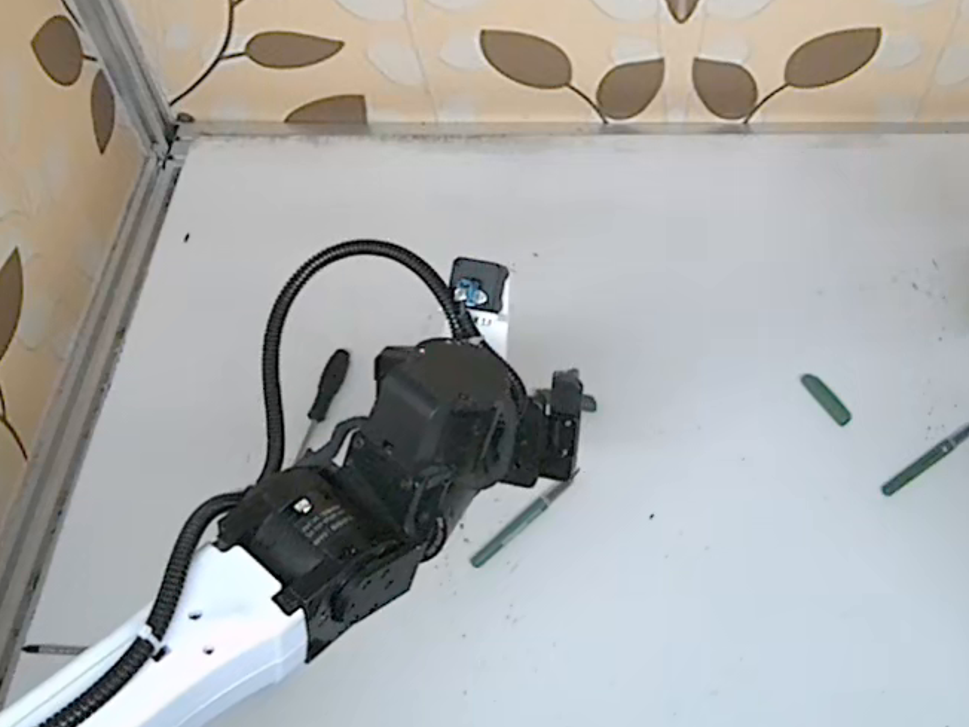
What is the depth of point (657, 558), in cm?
91.9
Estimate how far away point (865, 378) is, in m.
1.004
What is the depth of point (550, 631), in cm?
94.5
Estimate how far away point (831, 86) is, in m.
1.231
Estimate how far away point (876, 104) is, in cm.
123.2
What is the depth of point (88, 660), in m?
0.480
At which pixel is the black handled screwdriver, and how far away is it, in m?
(320, 403), 0.998 m
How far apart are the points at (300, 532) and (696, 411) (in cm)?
51.6
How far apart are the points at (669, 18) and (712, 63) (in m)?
0.081
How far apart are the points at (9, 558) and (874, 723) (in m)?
0.749
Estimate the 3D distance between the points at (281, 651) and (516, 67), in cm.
78.8
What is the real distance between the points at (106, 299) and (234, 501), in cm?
67.8
